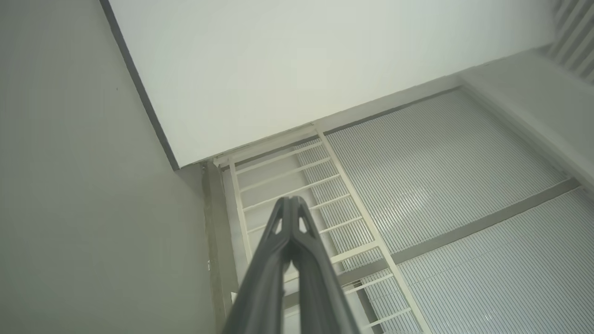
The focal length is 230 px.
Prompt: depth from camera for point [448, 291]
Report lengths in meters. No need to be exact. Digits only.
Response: 1.1

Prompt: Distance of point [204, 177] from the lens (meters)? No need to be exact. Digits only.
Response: 1.5

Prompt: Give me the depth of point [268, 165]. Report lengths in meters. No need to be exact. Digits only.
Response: 1.6

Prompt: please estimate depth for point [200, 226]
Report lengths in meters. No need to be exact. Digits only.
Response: 1.3

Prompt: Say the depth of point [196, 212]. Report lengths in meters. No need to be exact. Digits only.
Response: 1.3

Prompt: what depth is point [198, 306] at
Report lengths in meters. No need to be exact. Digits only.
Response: 1.0

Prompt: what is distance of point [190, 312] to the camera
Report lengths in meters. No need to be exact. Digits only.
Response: 0.9

